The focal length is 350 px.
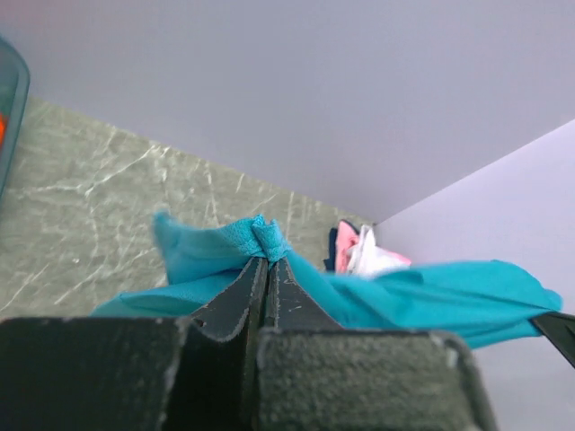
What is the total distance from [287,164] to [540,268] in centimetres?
59.4

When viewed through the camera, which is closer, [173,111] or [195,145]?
[173,111]

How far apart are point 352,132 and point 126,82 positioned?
0.435 metres

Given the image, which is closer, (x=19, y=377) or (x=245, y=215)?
(x=19, y=377)

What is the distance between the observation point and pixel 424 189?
96.3 cm

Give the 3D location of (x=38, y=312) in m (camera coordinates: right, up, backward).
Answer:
(-0.322, -0.123, -0.452)

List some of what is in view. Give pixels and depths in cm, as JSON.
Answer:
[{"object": "dark blue t-shirt", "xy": [331, 247], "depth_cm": 89.6}]

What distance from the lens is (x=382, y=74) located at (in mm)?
609

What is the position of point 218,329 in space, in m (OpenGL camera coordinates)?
(-0.014, -0.023, -0.071)

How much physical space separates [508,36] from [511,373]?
662 mm

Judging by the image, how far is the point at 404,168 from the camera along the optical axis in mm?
863

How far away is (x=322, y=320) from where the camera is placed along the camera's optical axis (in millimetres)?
79

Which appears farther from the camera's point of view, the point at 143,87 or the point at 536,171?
the point at 536,171

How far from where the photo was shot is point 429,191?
970 mm

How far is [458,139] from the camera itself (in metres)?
0.784

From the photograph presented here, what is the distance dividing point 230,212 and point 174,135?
0.189m

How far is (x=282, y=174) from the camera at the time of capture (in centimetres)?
83.7

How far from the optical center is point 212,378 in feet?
0.164
